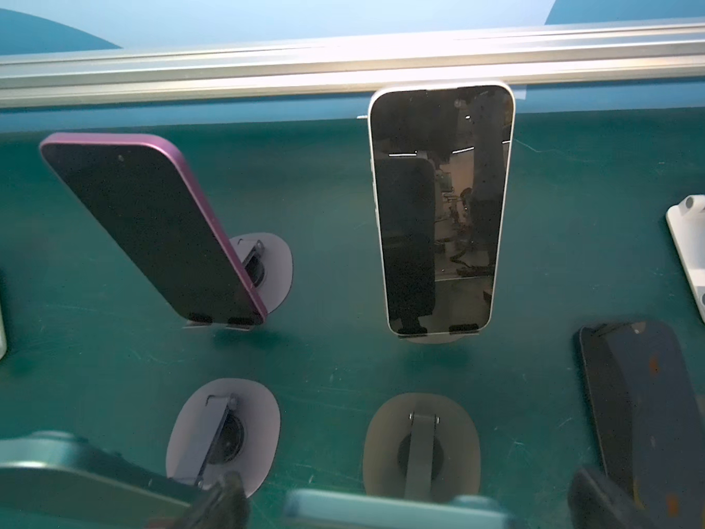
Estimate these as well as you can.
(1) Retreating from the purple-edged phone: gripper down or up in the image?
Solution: Down.
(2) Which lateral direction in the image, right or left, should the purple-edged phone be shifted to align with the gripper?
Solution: Right.
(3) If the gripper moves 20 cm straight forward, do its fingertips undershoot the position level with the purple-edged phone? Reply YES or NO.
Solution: NO.
